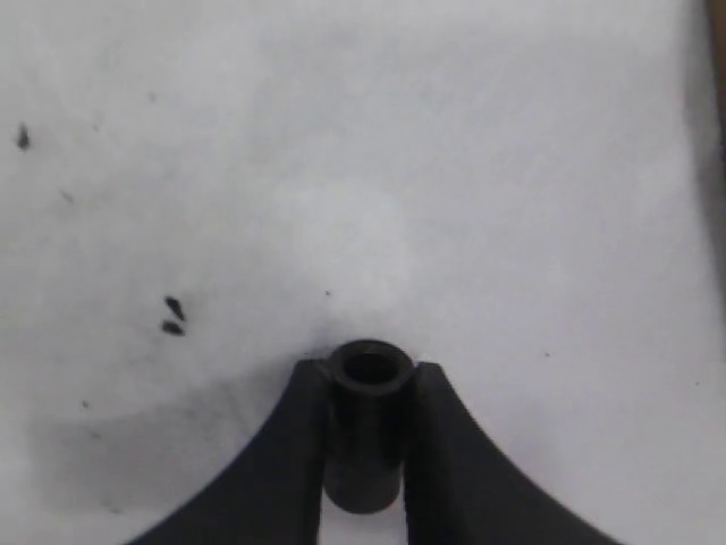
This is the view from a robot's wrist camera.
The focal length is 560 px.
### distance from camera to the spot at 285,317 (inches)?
4.7

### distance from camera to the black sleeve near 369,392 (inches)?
4.2

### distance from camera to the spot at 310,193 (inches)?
4.4

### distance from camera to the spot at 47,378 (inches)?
4.3

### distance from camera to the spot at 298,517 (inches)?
2.7

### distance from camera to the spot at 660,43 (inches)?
5.0

